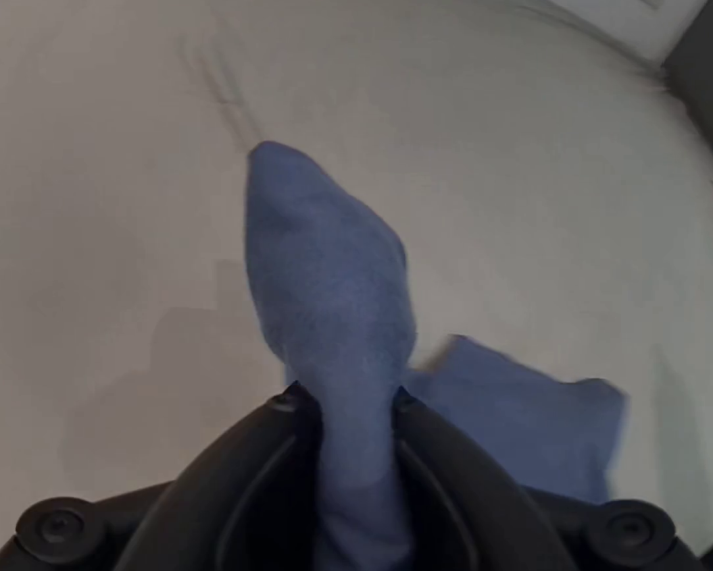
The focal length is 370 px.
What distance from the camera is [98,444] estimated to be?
0.206 metres

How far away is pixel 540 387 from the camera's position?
0.304 metres

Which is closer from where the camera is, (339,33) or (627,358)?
(627,358)

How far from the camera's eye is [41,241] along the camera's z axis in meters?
0.242

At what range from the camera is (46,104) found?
289mm

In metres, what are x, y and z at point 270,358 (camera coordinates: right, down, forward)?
(-0.062, 0.054, 0.266)

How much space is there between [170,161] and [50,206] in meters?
0.124

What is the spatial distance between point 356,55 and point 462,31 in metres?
0.288

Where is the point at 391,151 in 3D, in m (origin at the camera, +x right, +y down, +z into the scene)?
(0.039, -0.144, 0.383)

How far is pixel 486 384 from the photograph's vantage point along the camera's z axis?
28.6 centimetres

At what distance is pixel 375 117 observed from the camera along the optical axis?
0.402 meters

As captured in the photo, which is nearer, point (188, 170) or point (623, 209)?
point (188, 170)

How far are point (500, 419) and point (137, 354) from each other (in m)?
0.274

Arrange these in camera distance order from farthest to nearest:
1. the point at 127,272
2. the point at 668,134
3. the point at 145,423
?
the point at 668,134 > the point at 127,272 > the point at 145,423

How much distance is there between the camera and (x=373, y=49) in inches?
18.38

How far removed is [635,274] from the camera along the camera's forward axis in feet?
1.363

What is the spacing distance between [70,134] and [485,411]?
462 millimetres

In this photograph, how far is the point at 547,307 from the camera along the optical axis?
35.2 cm

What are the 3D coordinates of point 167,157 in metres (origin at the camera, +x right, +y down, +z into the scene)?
(-0.180, -0.115, 0.308)

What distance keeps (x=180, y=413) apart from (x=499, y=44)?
78.2 centimetres

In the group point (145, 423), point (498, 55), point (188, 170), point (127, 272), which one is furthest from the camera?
point (498, 55)

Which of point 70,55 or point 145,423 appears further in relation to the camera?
point 70,55

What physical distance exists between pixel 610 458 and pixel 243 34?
66.7 centimetres
